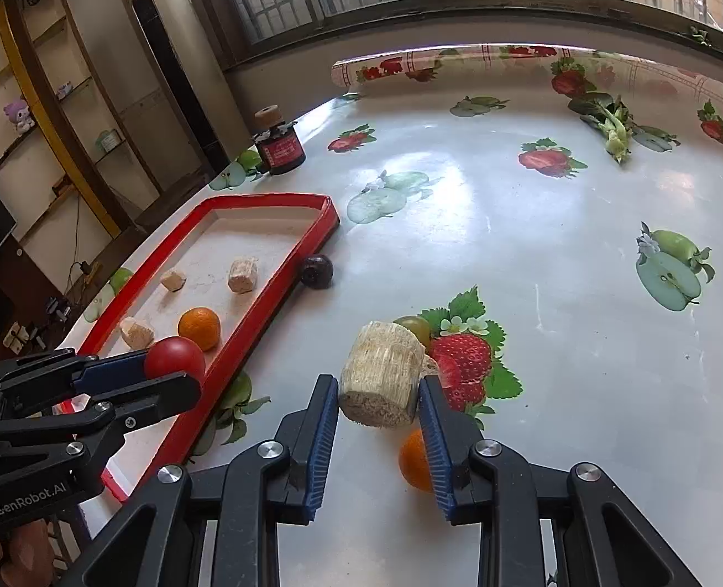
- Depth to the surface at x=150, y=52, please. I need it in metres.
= 1.247
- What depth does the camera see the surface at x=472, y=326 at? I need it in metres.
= 0.204
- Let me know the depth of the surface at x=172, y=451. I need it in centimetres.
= 17.7
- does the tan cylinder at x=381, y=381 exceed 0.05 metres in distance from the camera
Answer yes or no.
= Yes
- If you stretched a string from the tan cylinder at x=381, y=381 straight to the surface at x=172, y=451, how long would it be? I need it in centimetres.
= 16.1
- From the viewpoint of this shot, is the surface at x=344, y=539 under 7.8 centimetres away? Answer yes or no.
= No
